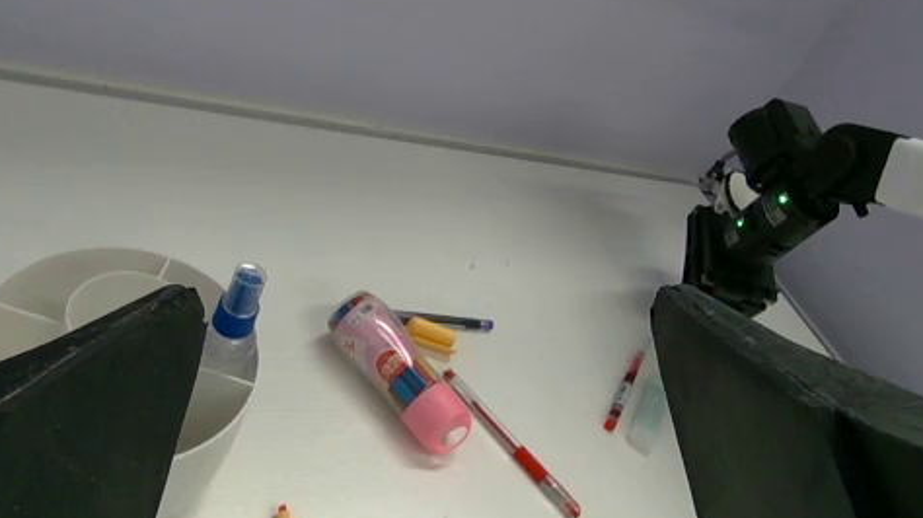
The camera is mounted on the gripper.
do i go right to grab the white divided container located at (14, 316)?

No.

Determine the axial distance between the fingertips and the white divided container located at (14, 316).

12.8 cm.

